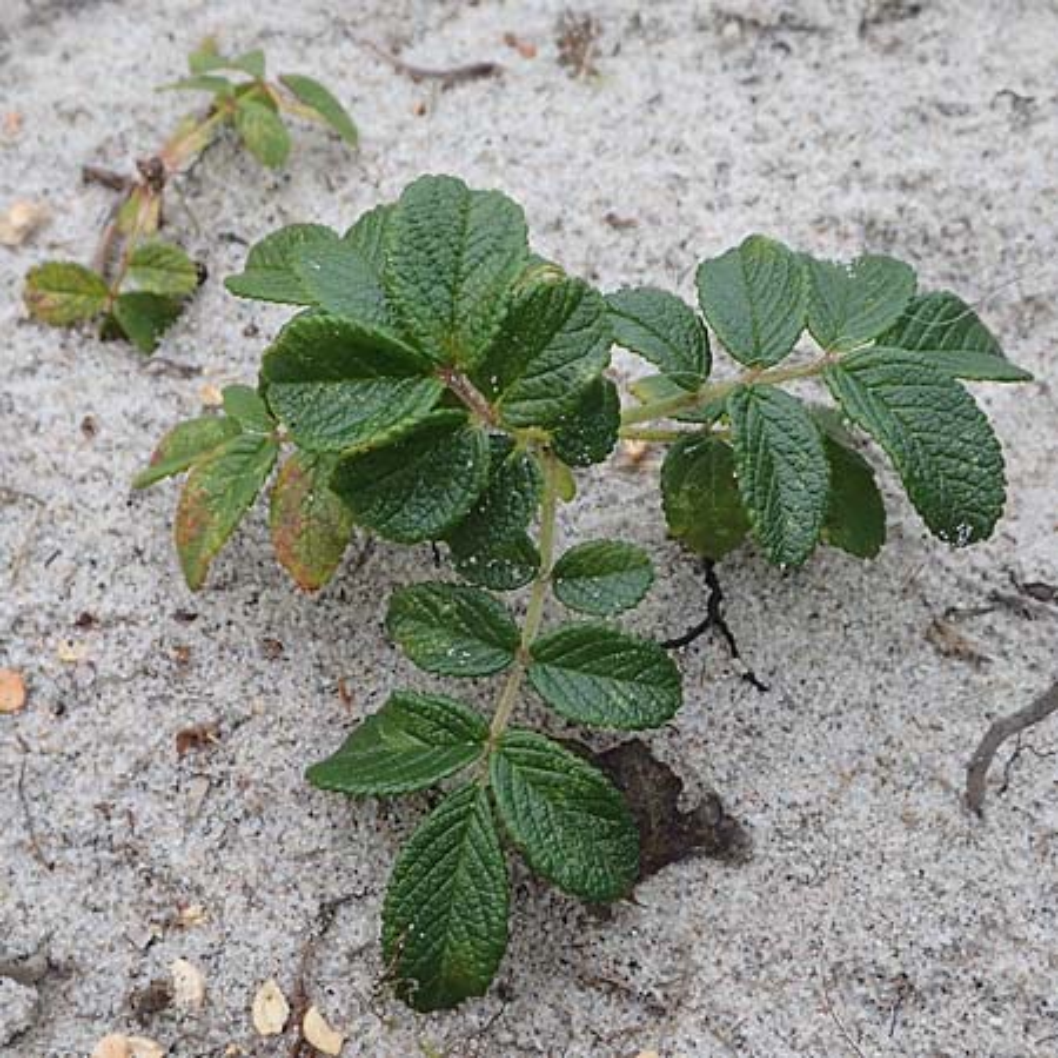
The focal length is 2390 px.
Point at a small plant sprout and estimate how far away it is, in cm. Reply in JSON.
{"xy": [490, 480], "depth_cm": 34.3}
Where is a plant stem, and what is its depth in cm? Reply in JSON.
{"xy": [532, 600], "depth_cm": 36.0}
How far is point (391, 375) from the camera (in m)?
0.331
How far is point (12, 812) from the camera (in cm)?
37.2
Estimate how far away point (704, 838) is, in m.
0.370
